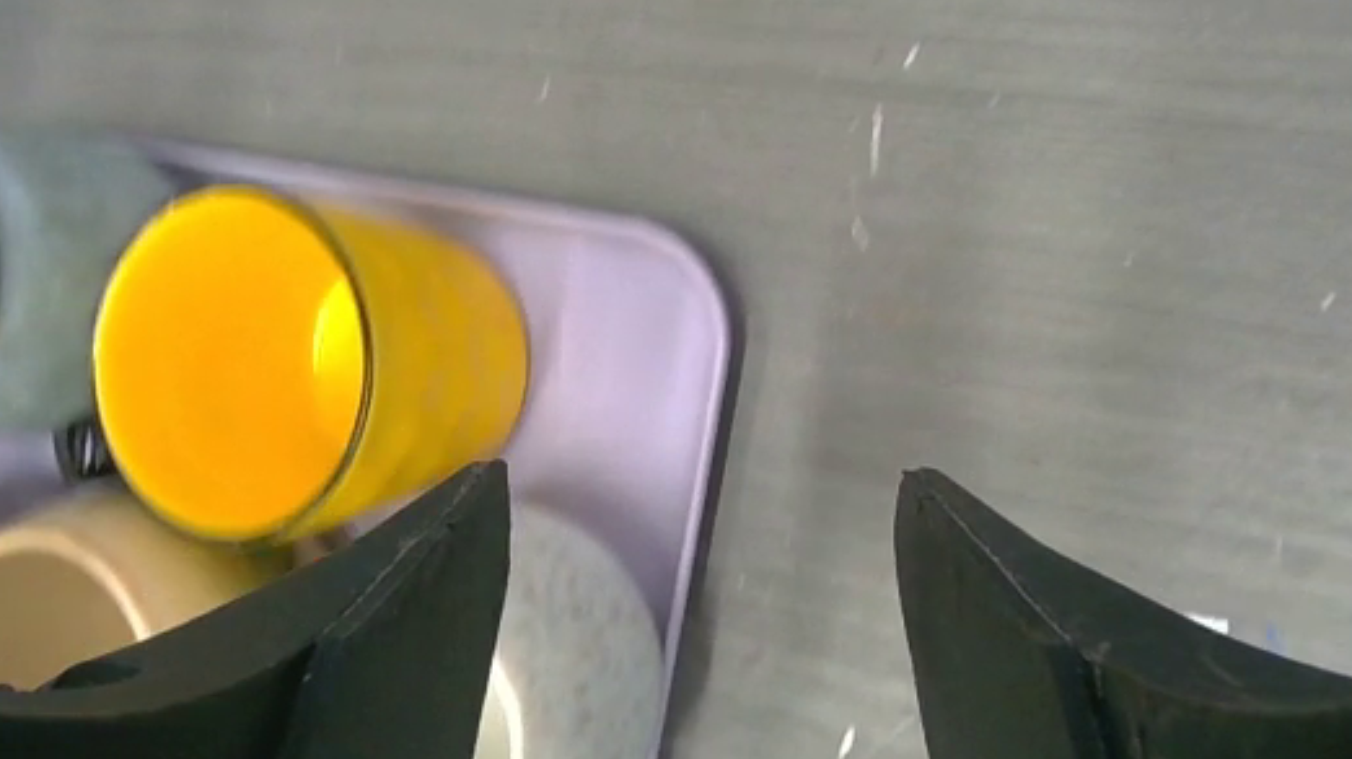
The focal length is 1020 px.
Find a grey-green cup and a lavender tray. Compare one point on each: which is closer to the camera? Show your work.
Grey-green cup: pixel (16, 221), depth ≈ 27.6 cm
Lavender tray: pixel (628, 312), depth ≈ 30.7 cm
Depths: 27.6 < 30.7
Answer: grey-green cup
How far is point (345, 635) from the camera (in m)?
0.09
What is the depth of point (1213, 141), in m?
0.26
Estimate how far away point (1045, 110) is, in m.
0.27
